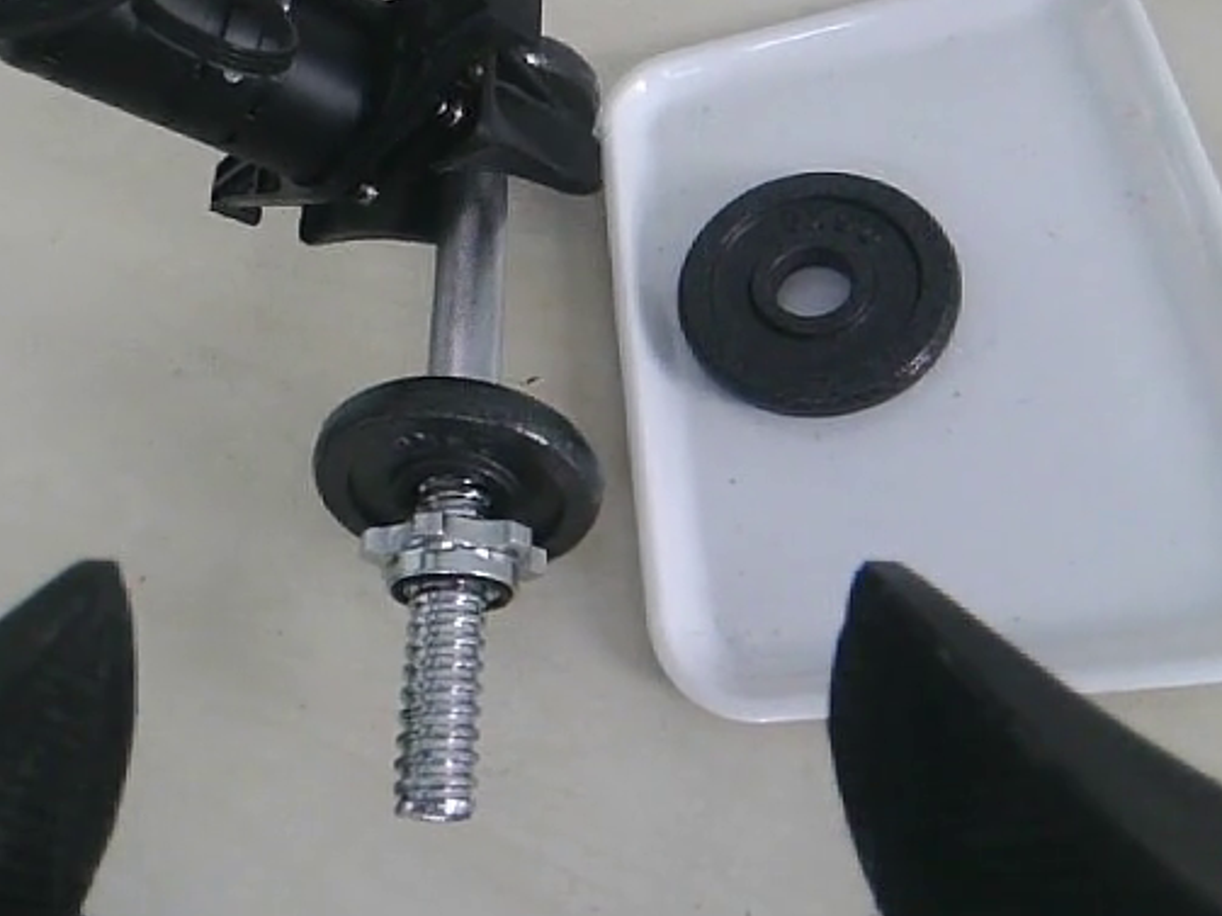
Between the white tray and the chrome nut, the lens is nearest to the chrome nut.
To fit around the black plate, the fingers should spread 9.1 centimeters.
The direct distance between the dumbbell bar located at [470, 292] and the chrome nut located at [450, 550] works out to 8.4 centimeters.
